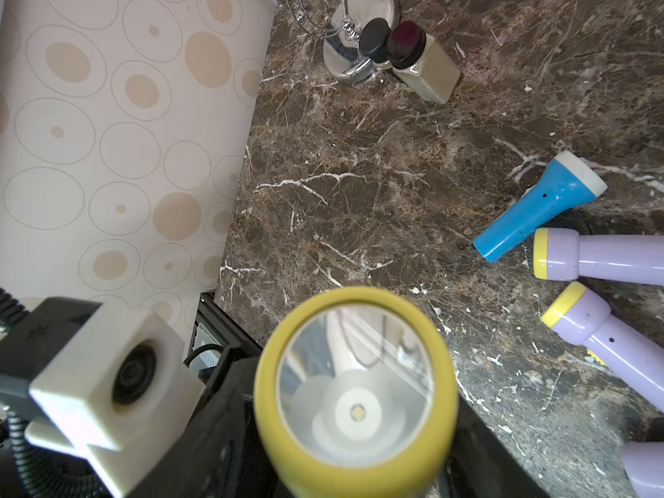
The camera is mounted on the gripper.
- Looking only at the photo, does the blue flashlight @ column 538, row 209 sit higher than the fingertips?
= yes
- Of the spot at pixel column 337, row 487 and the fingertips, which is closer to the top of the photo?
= the fingertips
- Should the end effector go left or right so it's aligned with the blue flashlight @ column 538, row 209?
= right
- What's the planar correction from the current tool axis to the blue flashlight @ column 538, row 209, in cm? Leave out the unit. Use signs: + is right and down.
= 18.8, 2.7
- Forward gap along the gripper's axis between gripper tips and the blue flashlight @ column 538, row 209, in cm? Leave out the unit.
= 19.9
